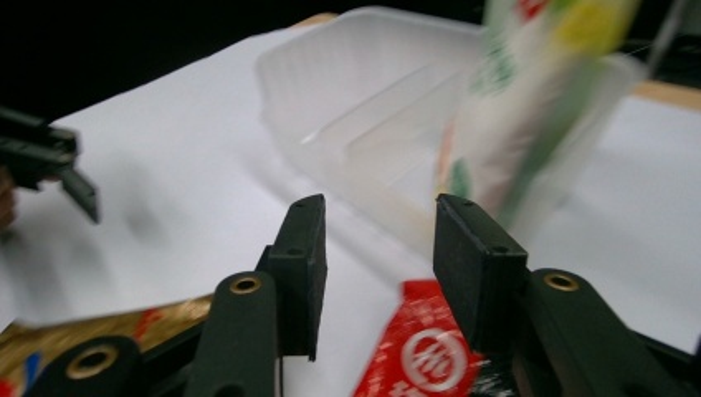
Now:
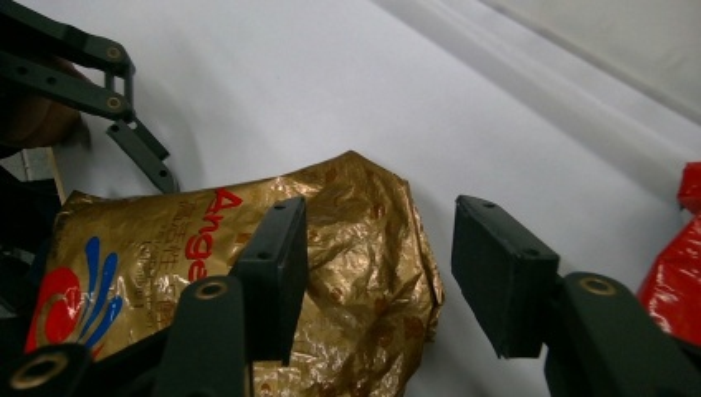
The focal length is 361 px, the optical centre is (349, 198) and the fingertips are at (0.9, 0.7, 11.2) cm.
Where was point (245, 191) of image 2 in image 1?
[166, 309]
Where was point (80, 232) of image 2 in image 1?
[20, 351]
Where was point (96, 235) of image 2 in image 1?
[37, 351]
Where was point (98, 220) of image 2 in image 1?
[40, 340]
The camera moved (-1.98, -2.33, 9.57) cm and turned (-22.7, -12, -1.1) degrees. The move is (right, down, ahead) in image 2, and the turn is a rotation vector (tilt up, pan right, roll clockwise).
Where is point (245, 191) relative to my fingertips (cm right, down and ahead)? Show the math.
Same point in image 1: (166, 309)
Lens distortion: small
Without the rotation = (166, 309) rotated by (22.7, 12, 1.1) degrees = (258, 157)
Parallax in y = 157 - 191 = -34 px
Pixels from centre = 157 - 198 = -41 px
Depth = (focal length * move down - pixels from centre * move ahead) / parallax = (361 * (-2.33) - (-41) * 9.57) / (-34) = (-841.13 - (-392.37)) / (-34) = -448.76 / (-34) = 13.2 cm
Right of the camera = (x - centre x) * depth / focal length = (245 - 349) * 13.2 / 361 = -3.8 cm
Down from the camera = (y - centre y) * depth / focal length = (191 - 198) * 13.2 / 361 = -0.3 cm
Offset = (right, down, depth) - fingertips = (-3.8, -0.3, 13.2) - (0.9, 0.7, 11.2) = (-4.7, -1.0, 2.0) cm
Between the fingers? no
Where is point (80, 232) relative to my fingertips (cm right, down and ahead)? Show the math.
Same point in image 1: (20, 351)
Lens distortion: small
Without the rotation = (20, 351) rotated by (22.7, 12, 1.1) degrees = (153, 185)
Parallax in x = 153 - 80 = 73 px
Pixels from centre = 153 - 349 = -196 px
Depth = (focal length * move right - pixels from centre * move ahead) / parallax = (361 * (-1.98) - (-196) * 9.57) / 73 = (-714.78 - (-1875.72)) / 73 = 1160.94 / 73 = 15.9 cm
Right of the camera: about -12.0 cm
Down from the camera: about 1.5 cm
Offset = (right, down, depth) - fingertips = (-12.0, 1.5, 15.9) - (0.9, 0.7, 11.2) = (-12.9, 0.8, 4.7) cm
Between the fingers? no
